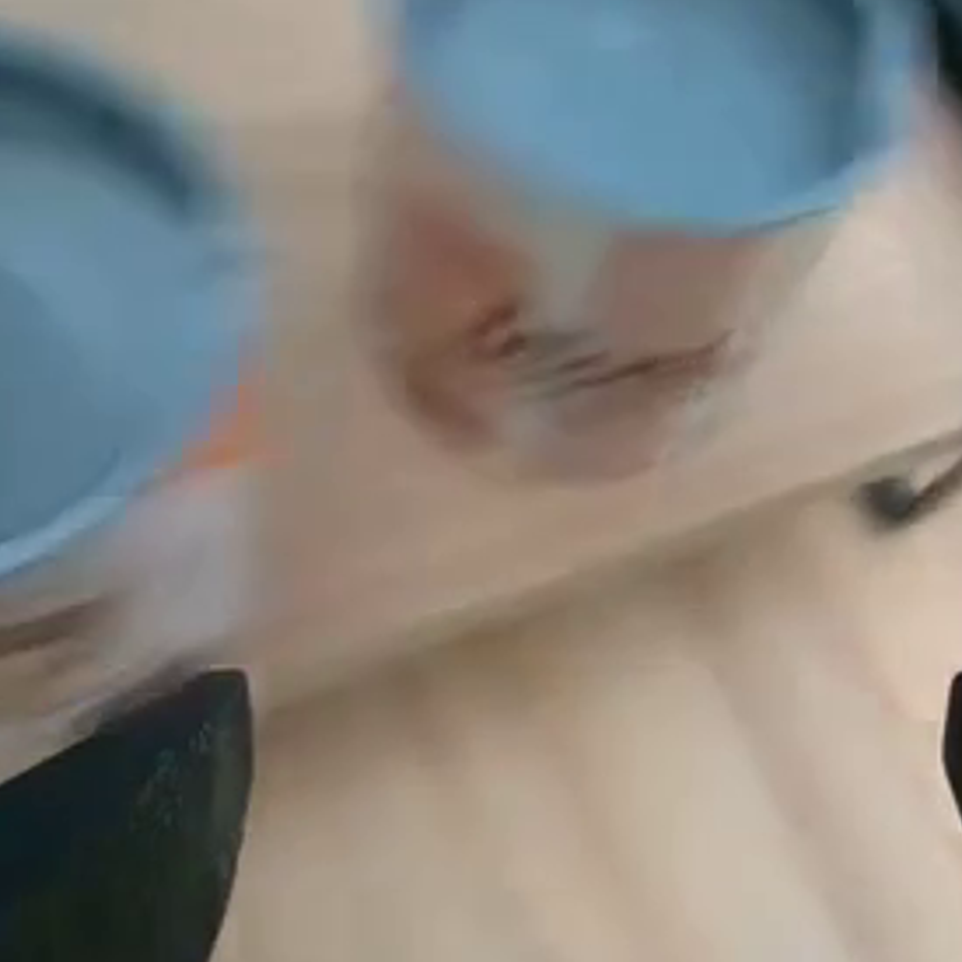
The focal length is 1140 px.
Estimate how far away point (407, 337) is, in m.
0.170
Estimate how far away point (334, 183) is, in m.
0.192
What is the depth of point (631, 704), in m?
0.206
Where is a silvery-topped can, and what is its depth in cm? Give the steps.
Pixel: (652, 33)
Endpoints: (380, 160), (851, 193)
Apparent span = √((851 − 380)² + (193 − 160)²) = 472 px
Physical span ≈ 5.9 cm
Distance from the camera = focal length × physical span / apparent span = 1140 × 5.9 / 472 = 14.2 cm
